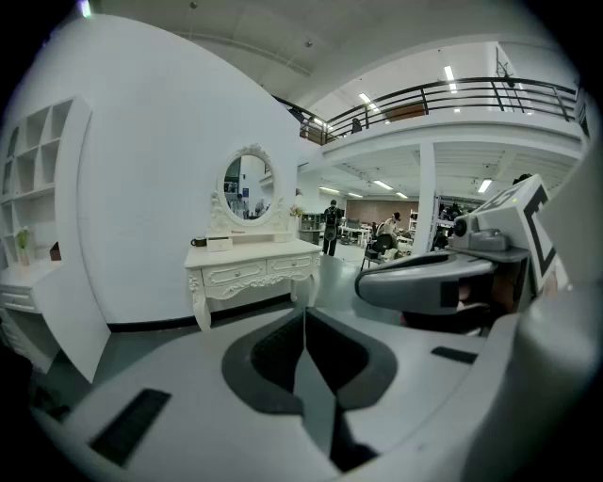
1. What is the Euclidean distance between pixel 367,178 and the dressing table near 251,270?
Roughly 17.4 feet.
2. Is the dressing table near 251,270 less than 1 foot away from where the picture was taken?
No.
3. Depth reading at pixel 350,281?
Roughly 7.9 feet.
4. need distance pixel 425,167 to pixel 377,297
Roughly 9.3 feet.
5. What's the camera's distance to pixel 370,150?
Roughly 8.6 feet.
